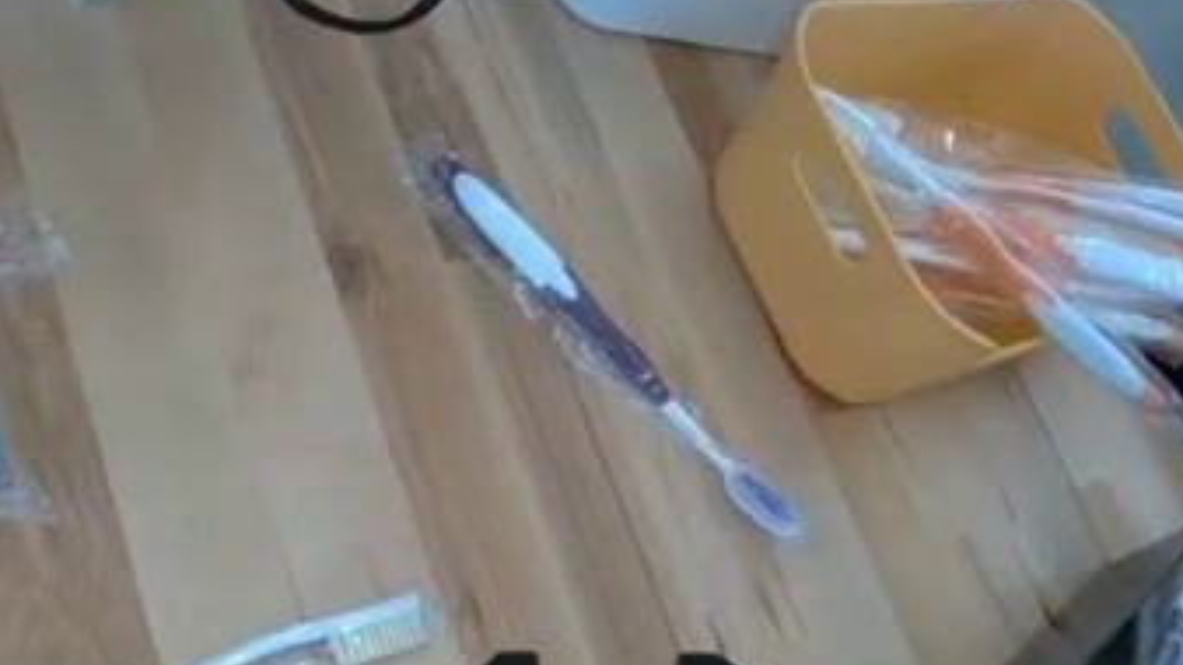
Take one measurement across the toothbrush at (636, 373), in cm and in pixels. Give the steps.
Physical size ≈ 18.8 cm
Edge pixels: (439, 161), (790, 538)
Size in the image = √((790 − 439)² + (538 − 161)²) = 515 px
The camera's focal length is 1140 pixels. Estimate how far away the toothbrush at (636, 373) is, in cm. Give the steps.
Distance from the camera = focal length × physical size ÷ size in the image = 1140 × 18.8 ÷ 515 = 41.6 cm
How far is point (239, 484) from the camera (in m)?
0.340
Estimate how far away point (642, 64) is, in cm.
48.0
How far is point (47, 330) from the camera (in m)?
0.332
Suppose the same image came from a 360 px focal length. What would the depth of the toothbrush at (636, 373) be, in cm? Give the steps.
Distance from the camera = focal length × physical size ÷ size in the image = 360 × 18.8 ÷ 515 = 13.1 cm
